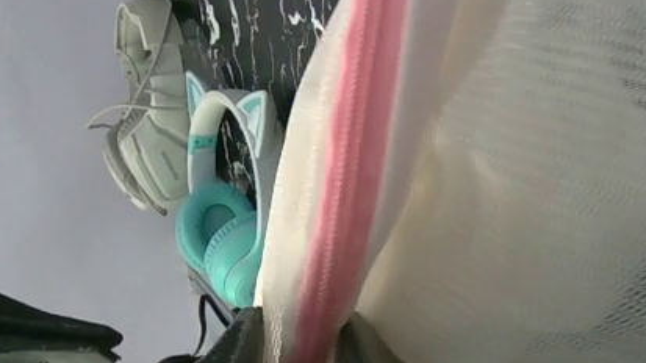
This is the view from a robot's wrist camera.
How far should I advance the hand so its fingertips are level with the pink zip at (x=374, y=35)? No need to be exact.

Still 2 centimetres.

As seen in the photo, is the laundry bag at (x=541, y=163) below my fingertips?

No.

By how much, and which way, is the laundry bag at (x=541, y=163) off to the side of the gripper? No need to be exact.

Roughly 6 centimetres to the right.

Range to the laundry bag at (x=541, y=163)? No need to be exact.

Its depth is about 15 centimetres.

